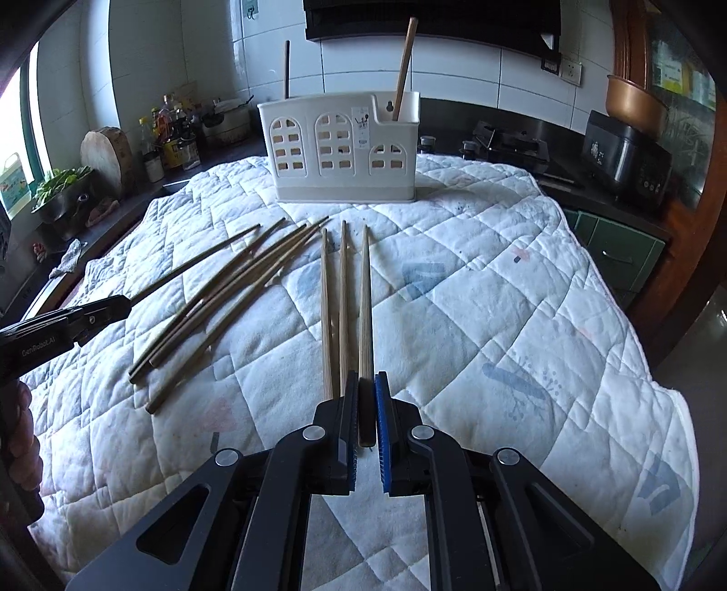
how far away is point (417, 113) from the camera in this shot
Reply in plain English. Roughly 10.7 in.
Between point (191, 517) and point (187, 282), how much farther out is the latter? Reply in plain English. Around 7.9 in deeper.
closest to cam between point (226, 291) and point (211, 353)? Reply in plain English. It looks like point (211, 353) is nearer.
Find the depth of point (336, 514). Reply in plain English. 4.5 in or so.
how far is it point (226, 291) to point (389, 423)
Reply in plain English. About 7.7 in apart.
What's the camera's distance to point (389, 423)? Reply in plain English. The depth is 3.4 in.
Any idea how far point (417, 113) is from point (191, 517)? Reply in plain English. I'd say 15.1 in.
